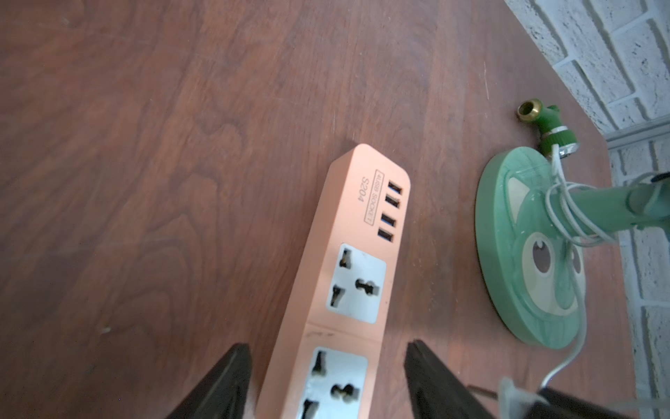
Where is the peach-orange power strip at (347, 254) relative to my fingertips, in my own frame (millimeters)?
right by 9; up by 13; forward by 40

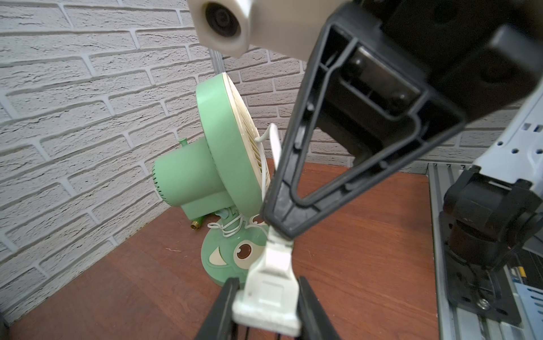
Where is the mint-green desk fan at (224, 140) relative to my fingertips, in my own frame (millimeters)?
left by 53; up by 18; forward by 158

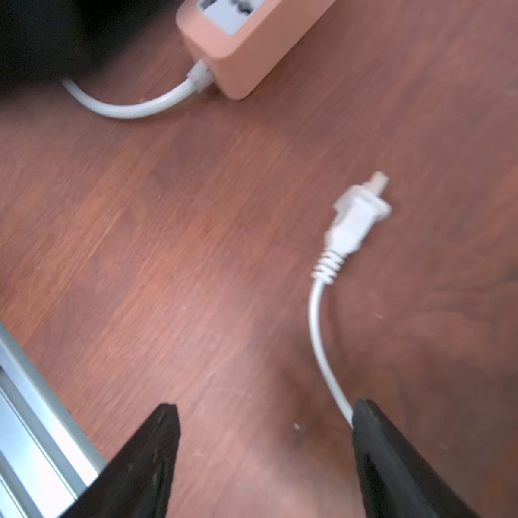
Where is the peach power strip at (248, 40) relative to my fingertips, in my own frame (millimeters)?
left by 13; up by 114; forward by 121

